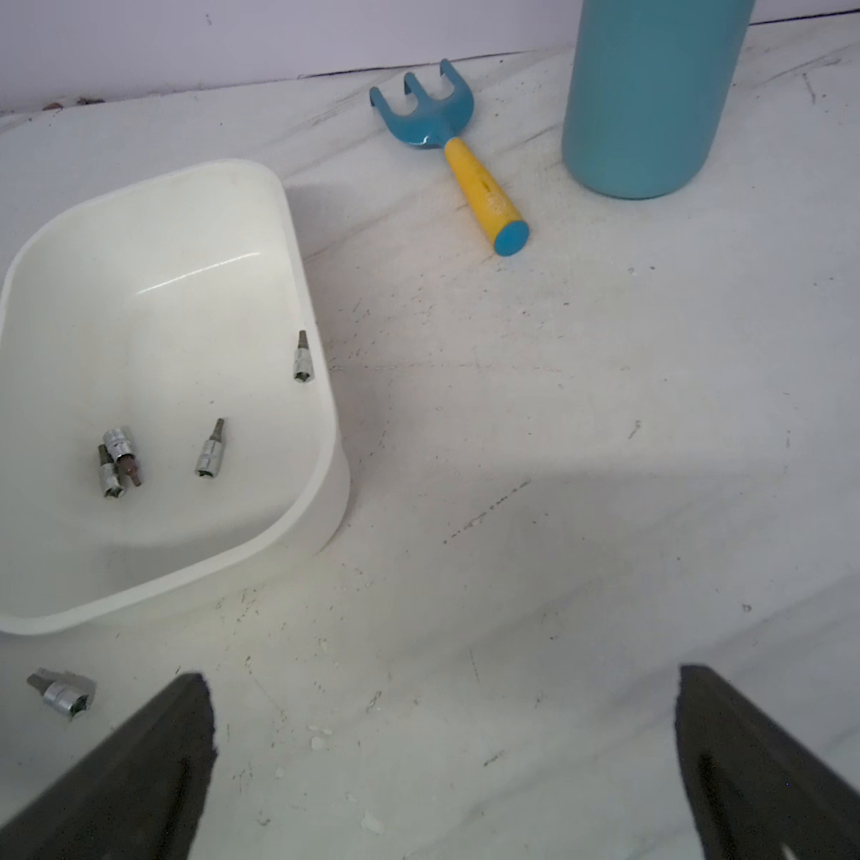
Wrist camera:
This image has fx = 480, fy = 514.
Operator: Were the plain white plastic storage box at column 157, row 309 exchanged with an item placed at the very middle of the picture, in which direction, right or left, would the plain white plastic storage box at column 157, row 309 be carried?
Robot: Right
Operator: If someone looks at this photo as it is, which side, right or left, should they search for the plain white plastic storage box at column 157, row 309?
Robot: Left
